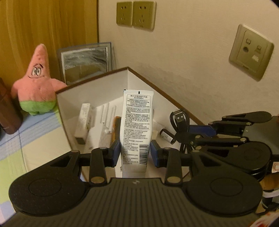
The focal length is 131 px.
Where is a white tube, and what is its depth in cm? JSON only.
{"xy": [137, 125], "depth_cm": 16.4}
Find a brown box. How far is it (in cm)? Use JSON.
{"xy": [98, 84], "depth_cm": 38.6}
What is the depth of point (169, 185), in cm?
5.8
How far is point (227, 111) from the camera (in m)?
0.266
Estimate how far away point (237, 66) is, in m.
0.201
